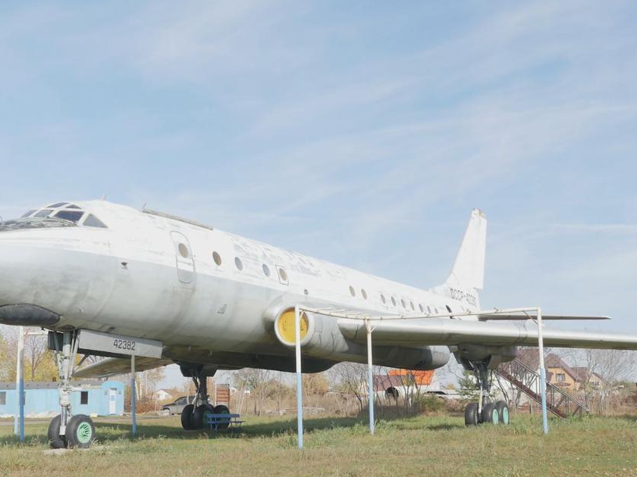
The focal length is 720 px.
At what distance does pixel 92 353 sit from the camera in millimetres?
13036

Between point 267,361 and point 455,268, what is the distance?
433 inches

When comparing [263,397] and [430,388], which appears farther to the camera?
[430,388]

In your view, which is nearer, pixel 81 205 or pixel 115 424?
pixel 81 205

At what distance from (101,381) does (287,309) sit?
3561cm

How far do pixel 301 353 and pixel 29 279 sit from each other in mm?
6776

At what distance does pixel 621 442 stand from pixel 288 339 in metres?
6.60

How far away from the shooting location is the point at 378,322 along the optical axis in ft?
54.9

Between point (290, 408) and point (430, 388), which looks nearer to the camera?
point (290, 408)

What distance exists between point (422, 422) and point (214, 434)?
792 cm

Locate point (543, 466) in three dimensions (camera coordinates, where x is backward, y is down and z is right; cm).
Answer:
(-956, 302, 296)

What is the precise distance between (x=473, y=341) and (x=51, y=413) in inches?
1218

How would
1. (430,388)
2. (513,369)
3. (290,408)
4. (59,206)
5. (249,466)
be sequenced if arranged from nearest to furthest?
1. (249,466)
2. (59,206)
3. (513,369)
4. (290,408)
5. (430,388)

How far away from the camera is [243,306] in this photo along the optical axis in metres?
14.8

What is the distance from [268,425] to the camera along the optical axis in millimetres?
22442

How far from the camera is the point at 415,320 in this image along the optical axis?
1728 centimetres

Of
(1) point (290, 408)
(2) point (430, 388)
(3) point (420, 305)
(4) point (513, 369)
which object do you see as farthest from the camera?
(2) point (430, 388)

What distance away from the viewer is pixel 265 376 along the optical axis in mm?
55819

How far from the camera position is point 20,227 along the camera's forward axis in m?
11.6

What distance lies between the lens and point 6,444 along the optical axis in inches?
581

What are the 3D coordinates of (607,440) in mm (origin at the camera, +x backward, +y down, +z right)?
(-12684, 3536, 5043)

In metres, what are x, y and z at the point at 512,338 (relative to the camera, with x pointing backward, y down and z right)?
(-17.19, 2.37, 4.59)

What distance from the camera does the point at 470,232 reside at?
2782 cm
